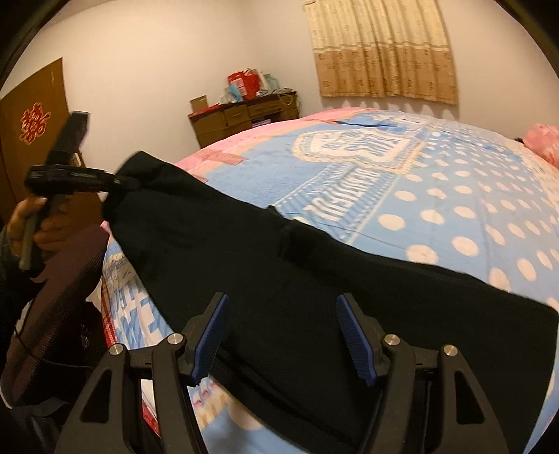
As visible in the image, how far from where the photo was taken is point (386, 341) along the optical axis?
6.9 cm

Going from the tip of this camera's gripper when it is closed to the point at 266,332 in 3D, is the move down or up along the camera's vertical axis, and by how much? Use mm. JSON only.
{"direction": "down", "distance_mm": 25}

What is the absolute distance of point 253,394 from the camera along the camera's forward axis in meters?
0.108

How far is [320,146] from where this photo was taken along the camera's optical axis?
0.484 metres

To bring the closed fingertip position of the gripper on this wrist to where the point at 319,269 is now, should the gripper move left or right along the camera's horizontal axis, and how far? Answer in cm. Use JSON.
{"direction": "right", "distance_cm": 2.8}

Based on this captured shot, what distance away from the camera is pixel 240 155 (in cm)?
50.8

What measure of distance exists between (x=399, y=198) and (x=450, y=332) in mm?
200

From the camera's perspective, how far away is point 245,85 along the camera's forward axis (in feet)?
6.540

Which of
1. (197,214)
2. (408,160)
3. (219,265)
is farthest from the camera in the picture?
(408,160)

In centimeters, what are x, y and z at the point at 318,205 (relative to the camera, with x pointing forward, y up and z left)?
(26.6, 4.5, -4.6)

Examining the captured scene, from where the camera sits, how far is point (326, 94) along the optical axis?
6.393 ft

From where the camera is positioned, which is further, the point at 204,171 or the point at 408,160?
the point at 204,171

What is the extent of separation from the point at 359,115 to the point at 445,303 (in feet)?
3.231

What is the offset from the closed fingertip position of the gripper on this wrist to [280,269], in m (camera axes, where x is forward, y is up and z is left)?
(0.044, 0.013, 0.003)

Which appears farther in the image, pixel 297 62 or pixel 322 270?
pixel 297 62

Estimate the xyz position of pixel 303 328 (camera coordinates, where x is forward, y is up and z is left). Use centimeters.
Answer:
(13.2, -5.7, -1.4)

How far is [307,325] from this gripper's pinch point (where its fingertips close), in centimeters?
2.5

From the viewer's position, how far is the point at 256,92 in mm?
2120

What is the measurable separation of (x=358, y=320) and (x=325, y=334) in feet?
0.153

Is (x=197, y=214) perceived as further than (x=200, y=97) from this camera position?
No

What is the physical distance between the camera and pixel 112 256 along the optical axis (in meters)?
0.310

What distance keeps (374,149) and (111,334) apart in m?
0.577

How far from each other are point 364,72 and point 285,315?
92.27 inches

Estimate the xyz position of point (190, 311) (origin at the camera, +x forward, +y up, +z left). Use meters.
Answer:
(0.165, -0.061, 0.078)

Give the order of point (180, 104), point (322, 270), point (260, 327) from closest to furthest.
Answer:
point (260, 327) → point (322, 270) → point (180, 104)

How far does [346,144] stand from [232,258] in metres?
0.421

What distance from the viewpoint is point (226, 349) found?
13.3cm
